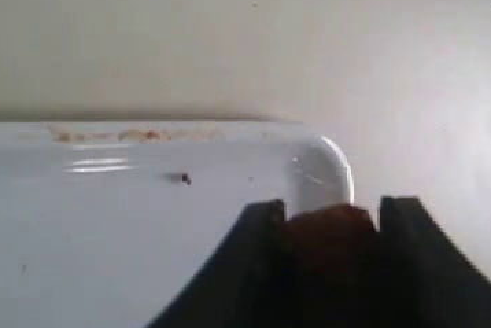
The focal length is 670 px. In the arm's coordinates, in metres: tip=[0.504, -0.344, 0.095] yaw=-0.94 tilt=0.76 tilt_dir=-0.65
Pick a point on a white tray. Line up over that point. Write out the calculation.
White tray: at (43, 240)
Where the gripper would land: (331, 249)
Gap right in the picture: about -0.014 m
Gap up in the picture: about -0.027 m
Picture right, in the arm's axes = (cos(yaw), sin(yaw)) = (cos(-0.94), sin(-0.94)) = (0.590, -0.808)
Picture up, in the arm's axes = (-sin(yaw), cos(yaw)) = (0.808, 0.590)
Move = gap right * picture right + gap up * picture up = -0.014 * (0.590, -0.808) + (-0.027) * (0.808, 0.590) = (-0.030, -0.005) m
Goal = tip + move = (0.504, -0.344) + (-0.030, -0.005) = (0.474, -0.349) m
Length of the move = sqrt((-0.030)^2 + (-0.005)^2) = 0.030 m
Lined up before the move (within 0.02 m)? 0.030 >= 0.02, so no
